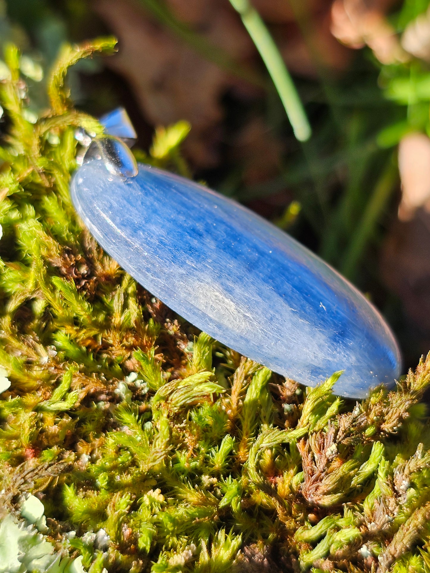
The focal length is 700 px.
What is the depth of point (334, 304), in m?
0.064
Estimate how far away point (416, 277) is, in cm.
8.9
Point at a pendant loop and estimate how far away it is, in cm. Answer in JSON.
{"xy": [110, 144], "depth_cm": 6.6}
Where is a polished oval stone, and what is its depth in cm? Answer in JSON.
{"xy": [238, 278], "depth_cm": 6.3}
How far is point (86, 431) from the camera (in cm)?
6.3
